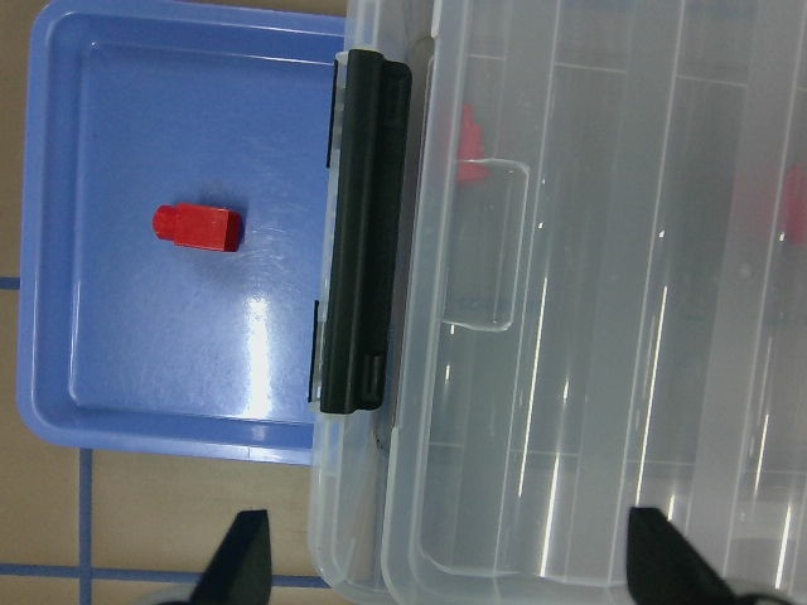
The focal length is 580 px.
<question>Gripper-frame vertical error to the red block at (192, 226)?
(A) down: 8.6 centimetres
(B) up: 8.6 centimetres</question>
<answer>(B) up: 8.6 centimetres</answer>
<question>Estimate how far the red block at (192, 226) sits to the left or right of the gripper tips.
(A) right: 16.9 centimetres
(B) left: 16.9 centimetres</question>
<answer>(B) left: 16.9 centimetres</answer>
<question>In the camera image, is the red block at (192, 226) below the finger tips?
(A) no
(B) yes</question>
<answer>(A) no</answer>
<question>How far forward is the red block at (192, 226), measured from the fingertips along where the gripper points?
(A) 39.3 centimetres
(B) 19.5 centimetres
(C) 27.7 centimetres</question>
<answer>(C) 27.7 centimetres</answer>
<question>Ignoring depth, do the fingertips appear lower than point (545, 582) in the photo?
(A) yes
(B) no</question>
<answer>(B) no</answer>
